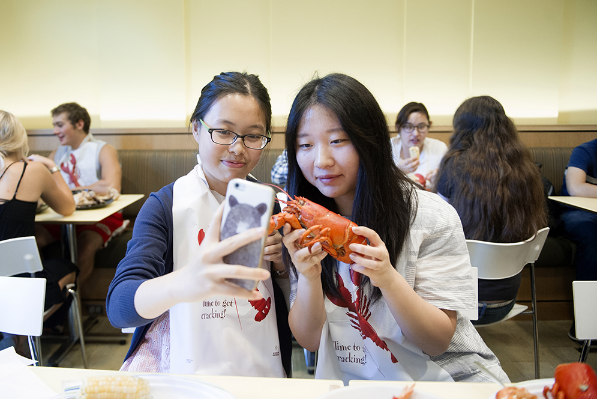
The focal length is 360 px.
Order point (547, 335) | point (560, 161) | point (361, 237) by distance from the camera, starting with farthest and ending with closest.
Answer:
point (560, 161)
point (547, 335)
point (361, 237)

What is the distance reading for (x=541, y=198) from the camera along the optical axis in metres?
2.23

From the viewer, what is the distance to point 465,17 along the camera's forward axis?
471cm

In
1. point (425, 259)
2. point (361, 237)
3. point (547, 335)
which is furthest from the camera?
point (547, 335)

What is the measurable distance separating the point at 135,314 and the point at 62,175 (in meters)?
3.90

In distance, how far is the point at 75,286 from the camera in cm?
283

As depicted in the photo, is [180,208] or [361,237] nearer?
[361,237]

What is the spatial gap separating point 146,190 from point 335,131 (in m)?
3.93

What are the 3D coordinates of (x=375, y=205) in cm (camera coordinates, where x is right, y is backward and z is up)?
(25, -120, -2)

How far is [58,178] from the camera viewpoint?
2.83 metres

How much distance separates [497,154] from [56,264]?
3.06 metres

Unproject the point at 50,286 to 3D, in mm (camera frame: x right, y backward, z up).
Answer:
(-1639, -2408, -576)

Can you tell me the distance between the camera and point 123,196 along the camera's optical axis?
362 cm

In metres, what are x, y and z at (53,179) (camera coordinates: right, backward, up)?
(-1.73, -2.58, 0.14)

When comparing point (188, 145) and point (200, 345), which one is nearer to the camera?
point (200, 345)

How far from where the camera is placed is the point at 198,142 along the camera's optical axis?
1415mm

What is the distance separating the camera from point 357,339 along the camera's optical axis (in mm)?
1261

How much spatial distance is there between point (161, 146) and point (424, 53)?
362cm

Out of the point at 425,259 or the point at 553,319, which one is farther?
the point at 553,319

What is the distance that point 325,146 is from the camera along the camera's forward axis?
1.15 metres

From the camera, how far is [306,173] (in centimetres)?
122

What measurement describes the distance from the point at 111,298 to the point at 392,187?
3.02 ft

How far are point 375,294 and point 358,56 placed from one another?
424cm
